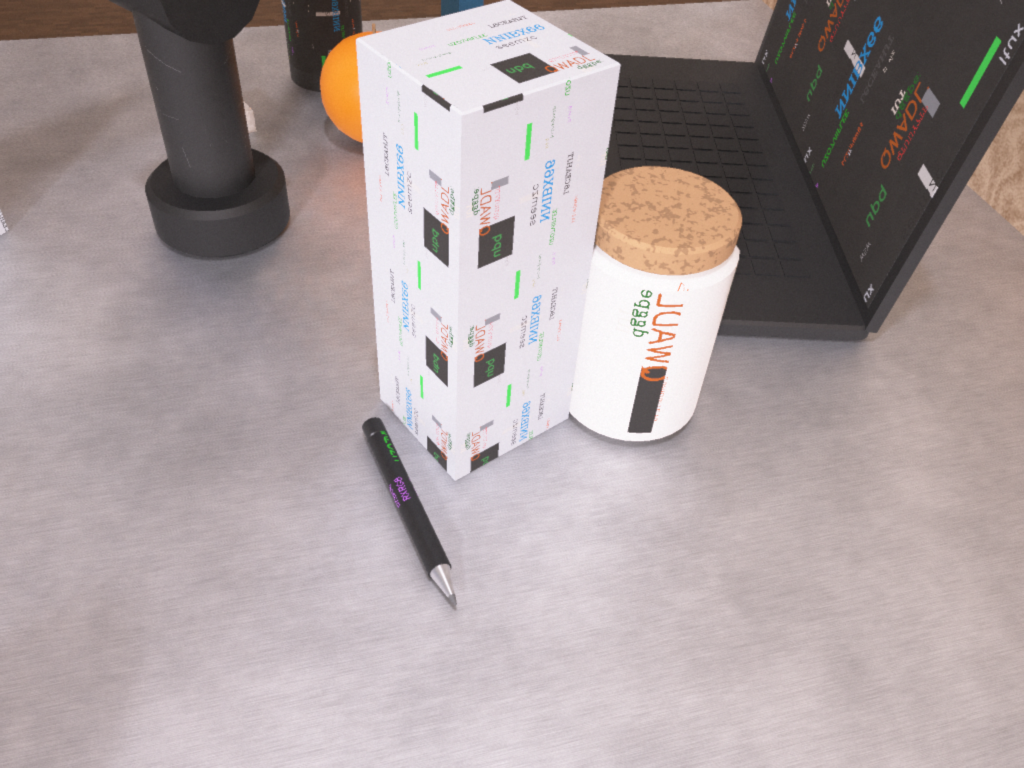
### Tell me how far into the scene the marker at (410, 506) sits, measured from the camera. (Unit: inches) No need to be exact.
17

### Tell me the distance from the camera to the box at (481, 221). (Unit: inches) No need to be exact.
14

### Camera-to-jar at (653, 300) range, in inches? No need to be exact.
16

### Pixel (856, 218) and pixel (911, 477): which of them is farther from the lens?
pixel (856, 218)

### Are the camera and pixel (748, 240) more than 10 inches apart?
yep

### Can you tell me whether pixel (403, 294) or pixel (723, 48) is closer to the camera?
pixel (403, 294)

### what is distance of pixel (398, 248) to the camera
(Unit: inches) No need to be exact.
15

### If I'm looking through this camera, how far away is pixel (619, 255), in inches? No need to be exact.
16

